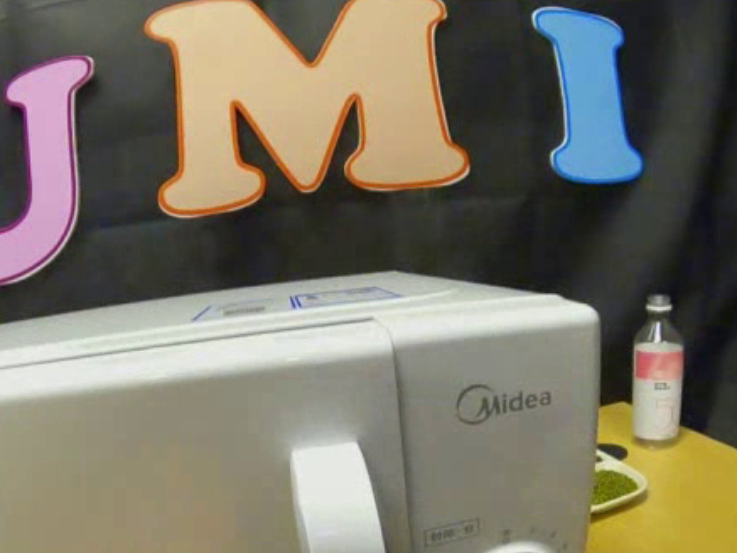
point-to-point distance the small bottle near (655, 370)–the white microwave near (63, 533) = 56 cm.
3D dist the spot at (623, 356) to the spot at (333, 376) = 64 cm.
estimated depth of the white microwave near (63, 533) = 13 cm.
distance between the spot at (439, 349) and the spot at (145, 108) = 55 cm.
camera depth of the small bottle near (655, 370) = 52 cm.
